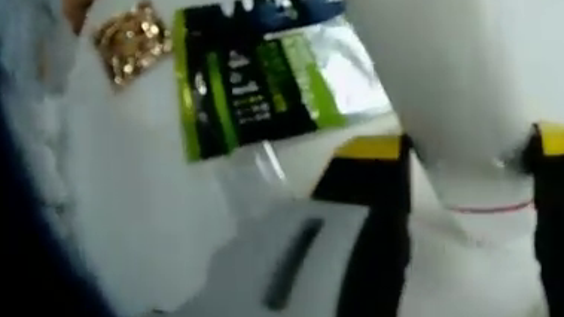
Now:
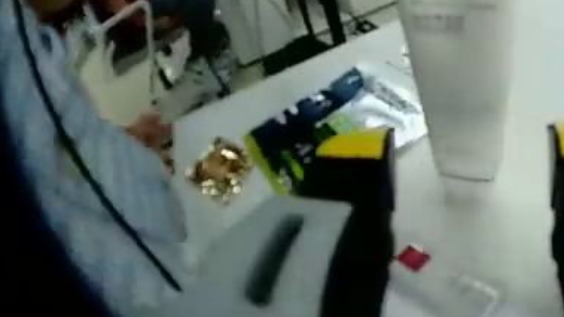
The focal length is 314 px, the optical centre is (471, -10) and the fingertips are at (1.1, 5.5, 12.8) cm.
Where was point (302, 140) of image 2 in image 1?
[240, 49]
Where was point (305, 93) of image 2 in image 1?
out of view
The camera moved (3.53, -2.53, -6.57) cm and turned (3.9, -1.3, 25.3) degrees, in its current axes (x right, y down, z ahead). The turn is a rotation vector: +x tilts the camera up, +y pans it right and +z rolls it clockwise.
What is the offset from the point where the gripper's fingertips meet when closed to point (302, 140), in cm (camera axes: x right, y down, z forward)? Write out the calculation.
Match in image 1: (240, 49)
Lens distortion: too large to triangulate
Estimated depth ≈ 22.2 cm
Right of the camera ≈ -14.7 cm
Down from the camera ≈ 13.1 cm
Offset = (right, down, depth) - fingertips = (-14.7, 13.1, 22.2) - (1.1, 5.5, 12.8) = (-15.8, 7.6, 9.4) cm
Between the fingers? no
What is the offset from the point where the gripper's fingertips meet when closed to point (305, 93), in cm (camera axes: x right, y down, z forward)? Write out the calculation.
Match in image 1: out of view, so can't triangulate
Estimated depth ≈ 28.4 cm
Right of the camera ≈ -17.4 cm
Down from the camera ≈ 10.8 cm
Offset = (right, down, depth) - fingertips = (-17.4, 10.8, 28.4) - (1.1, 5.5, 12.8) = (-18.5, 5.3, 15.6) cm
Between the fingers? no
